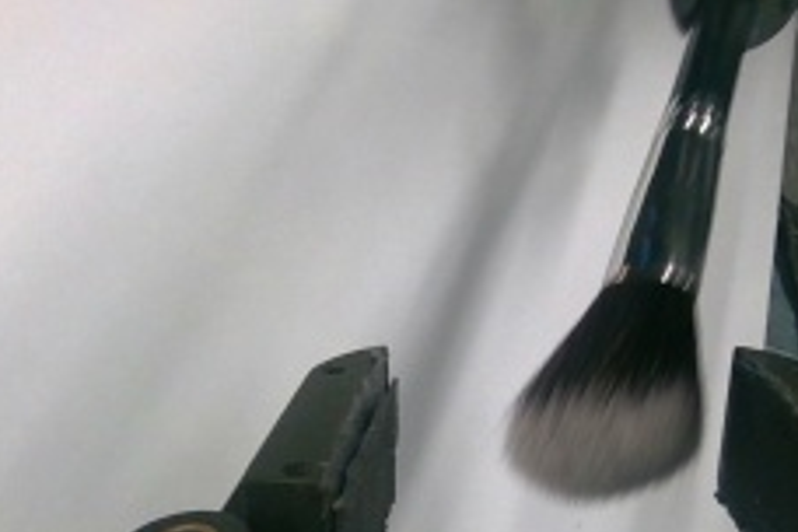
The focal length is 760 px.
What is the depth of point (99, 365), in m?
0.187
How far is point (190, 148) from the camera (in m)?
0.215
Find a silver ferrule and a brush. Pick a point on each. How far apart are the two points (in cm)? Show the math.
Silver ferrule: at (666, 229), depth ≈ 12.4 cm
Brush: at (610, 407), depth ≈ 11.9 cm
Offset across the image ≈ 3.0 cm
Depth offset = 12.4 - 11.9 = 0.5 cm
Distance = sqrt(offset across the image^2 + depth offset^2) = sqrt(3.0^2 + 0.5^2) = 3.0 cm
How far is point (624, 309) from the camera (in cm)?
12.1
